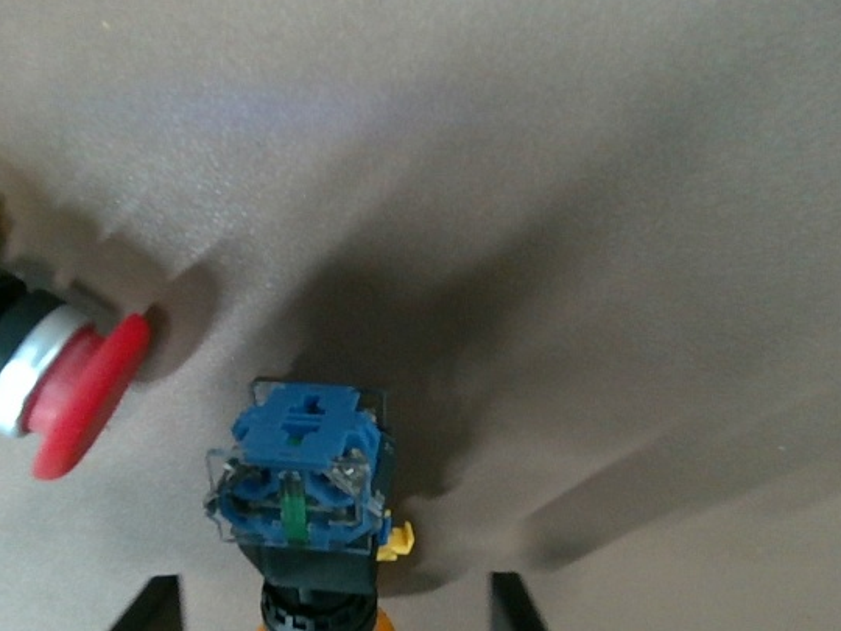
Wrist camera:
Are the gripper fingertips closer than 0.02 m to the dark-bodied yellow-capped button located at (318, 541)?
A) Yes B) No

B

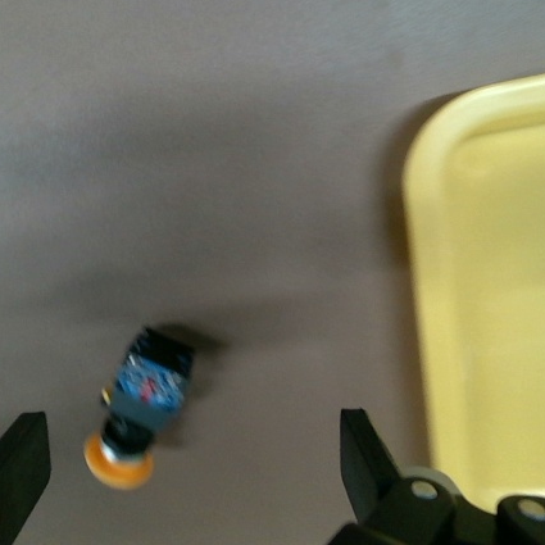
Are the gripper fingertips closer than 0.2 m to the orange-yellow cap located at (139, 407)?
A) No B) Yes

B

